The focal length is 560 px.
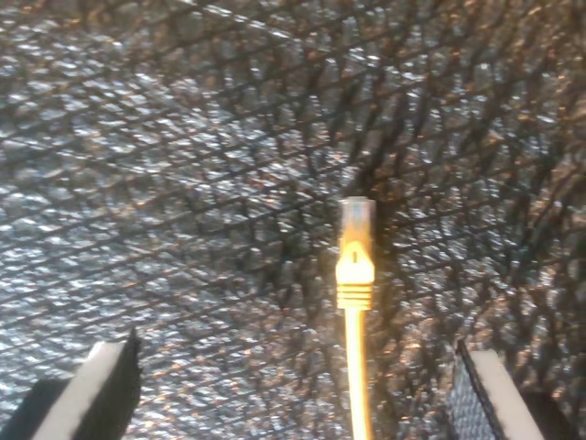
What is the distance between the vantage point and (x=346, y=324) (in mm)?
203

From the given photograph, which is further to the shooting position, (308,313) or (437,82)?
(308,313)

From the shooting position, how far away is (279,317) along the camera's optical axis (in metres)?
0.204

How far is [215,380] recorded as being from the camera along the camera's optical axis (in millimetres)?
211

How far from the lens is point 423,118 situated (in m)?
0.181

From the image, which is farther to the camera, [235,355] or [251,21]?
[235,355]

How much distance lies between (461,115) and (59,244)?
14.5 cm

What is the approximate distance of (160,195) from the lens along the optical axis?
7.60 inches

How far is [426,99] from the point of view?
17.9 centimetres

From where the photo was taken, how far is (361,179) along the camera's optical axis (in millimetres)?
189

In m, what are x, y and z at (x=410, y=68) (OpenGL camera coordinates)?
(0.035, 0.047, -0.176)

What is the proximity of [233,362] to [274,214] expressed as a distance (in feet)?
0.194

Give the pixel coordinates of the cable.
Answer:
(355,348)

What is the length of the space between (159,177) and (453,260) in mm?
105

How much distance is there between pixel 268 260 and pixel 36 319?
0.293 feet

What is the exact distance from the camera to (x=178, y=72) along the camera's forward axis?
18.1cm

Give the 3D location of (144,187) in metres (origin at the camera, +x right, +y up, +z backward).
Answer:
(-0.053, 0.010, -0.193)
